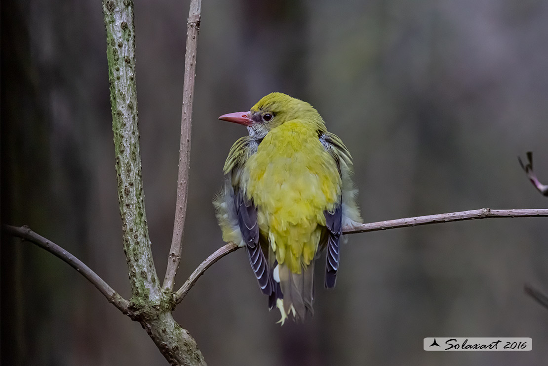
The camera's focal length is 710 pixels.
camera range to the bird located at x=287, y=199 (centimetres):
61.2
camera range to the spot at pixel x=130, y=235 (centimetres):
54.4
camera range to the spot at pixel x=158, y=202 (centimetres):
72.6
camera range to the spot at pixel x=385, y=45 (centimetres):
80.0
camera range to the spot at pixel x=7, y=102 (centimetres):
57.4
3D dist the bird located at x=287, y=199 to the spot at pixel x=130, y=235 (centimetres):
14.2
